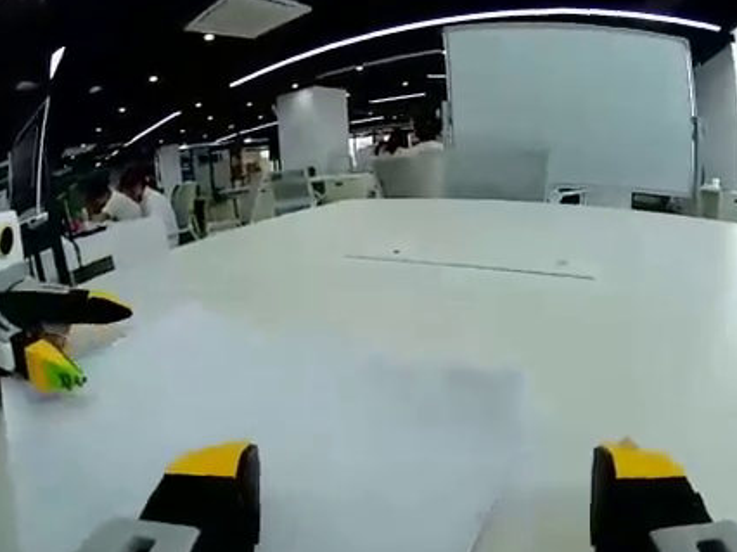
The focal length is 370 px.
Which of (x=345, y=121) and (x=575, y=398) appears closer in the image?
(x=575, y=398)

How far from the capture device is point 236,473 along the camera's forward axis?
0.085 metres

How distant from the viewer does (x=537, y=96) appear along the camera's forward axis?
3.299 feet

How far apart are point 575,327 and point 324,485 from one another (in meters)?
0.195

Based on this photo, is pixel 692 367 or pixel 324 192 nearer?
pixel 692 367

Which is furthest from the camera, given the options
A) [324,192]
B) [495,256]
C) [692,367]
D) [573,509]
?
[324,192]

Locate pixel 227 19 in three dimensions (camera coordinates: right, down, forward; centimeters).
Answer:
(-143.4, -238.6, 262.8)

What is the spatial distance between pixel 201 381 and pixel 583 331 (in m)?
0.259

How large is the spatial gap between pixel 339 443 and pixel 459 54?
127.2 cm

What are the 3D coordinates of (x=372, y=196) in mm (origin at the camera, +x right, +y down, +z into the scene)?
(34, -846, 3827)

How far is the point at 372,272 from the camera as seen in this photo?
39.5 cm

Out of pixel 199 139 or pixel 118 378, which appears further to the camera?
pixel 199 139

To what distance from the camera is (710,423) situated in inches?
4.17

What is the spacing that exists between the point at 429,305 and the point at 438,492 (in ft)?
0.614

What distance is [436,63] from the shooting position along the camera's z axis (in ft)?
15.694

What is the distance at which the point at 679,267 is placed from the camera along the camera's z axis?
309mm

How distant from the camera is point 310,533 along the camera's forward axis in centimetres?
10.5

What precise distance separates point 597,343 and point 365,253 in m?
0.321

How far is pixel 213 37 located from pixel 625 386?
452.7 centimetres

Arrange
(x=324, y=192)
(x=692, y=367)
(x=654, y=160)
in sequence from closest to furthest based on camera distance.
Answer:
(x=692, y=367), (x=654, y=160), (x=324, y=192)

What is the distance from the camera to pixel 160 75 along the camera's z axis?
3891 mm

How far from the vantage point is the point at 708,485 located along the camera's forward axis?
77 mm

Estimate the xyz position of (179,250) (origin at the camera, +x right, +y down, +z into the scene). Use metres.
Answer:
(-0.396, -0.055, 0.684)
